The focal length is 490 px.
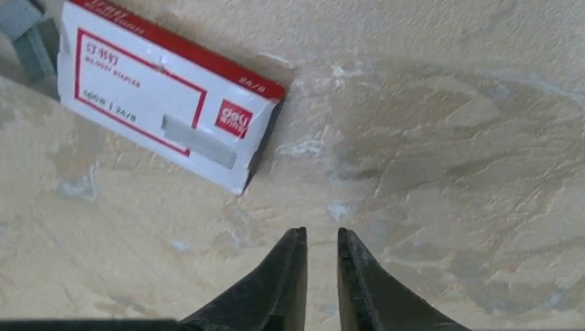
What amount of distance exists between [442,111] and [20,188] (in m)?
0.18

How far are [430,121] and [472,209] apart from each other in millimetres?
35

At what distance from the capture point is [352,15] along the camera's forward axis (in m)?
0.13

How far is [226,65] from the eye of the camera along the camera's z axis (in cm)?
14.8

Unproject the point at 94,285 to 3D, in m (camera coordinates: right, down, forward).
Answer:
(-0.098, 0.060, 0.245)

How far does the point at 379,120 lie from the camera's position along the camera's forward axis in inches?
5.82

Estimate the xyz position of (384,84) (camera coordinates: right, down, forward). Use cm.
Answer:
(2.7, -2.4, 14.1)

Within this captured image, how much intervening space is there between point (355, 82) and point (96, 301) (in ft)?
0.61

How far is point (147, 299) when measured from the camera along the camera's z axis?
9.33 inches

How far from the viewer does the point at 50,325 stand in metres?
0.04

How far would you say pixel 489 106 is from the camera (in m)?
0.14

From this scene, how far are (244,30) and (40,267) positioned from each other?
0.585 feet

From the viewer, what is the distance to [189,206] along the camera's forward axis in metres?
0.19

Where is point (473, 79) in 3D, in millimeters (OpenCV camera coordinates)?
(50, -24, 132)

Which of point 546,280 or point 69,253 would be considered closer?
point 546,280

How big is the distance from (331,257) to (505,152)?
0.08 metres

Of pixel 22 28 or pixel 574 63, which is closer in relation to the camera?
pixel 574 63

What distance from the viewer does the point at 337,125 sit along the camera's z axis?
0.503ft

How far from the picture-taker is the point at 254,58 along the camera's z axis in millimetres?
149

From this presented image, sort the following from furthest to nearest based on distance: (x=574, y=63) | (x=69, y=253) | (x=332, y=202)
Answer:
1. (x=69, y=253)
2. (x=332, y=202)
3. (x=574, y=63)

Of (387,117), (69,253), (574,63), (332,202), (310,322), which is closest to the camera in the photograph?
(574,63)

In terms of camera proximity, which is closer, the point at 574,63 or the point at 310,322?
the point at 574,63

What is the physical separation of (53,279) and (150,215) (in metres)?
0.09
